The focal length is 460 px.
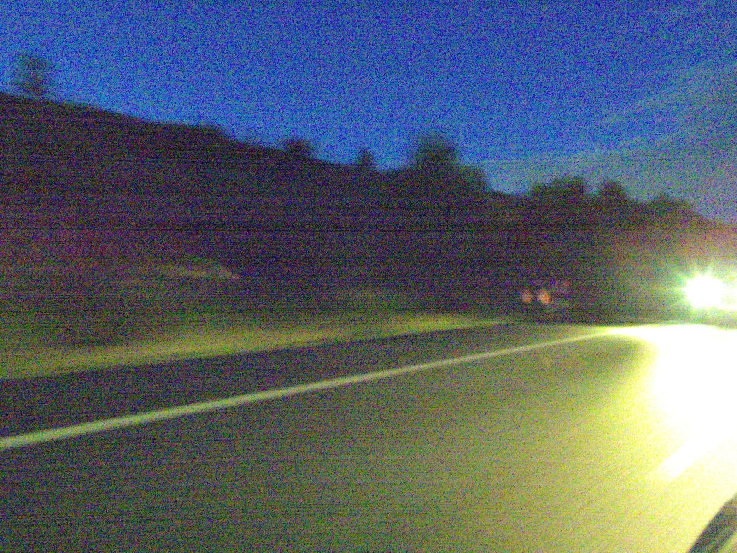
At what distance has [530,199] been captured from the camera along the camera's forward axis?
35.8 m

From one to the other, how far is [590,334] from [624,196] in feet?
115

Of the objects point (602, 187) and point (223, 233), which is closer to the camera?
point (223, 233)

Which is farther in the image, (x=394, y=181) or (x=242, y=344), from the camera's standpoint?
(x=394, y=181)

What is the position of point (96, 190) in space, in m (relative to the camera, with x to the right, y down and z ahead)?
(-9.56, -2.91, 16.27)

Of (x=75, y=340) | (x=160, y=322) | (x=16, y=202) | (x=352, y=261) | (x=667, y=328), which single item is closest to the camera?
(x=75, y=340)

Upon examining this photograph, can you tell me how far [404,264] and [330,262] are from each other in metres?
3.72

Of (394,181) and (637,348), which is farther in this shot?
(394,181)

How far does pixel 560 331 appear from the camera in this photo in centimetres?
1146

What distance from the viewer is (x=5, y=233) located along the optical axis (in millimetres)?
12514

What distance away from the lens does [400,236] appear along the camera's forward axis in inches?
913

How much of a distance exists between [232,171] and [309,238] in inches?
352

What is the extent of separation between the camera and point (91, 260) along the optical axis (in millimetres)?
12977

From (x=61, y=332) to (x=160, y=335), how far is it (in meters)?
2.70

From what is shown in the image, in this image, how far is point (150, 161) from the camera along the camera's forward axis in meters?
21.5

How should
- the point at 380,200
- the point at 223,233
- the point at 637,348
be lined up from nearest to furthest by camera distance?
1. the point at 637,348
2. the point at 223,233
3. the point at 380,200

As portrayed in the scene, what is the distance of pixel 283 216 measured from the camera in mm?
20125

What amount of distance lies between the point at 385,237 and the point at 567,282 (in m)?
11.3

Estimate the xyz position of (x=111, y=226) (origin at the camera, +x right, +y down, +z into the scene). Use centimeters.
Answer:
(-811, -153, 1459)

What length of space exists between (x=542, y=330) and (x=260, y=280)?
8.74m

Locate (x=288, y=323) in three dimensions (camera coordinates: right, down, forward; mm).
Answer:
(-2133, 1210, 12202)

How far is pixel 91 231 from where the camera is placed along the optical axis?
13805 mm

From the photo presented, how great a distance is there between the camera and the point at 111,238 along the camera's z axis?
13912 mm
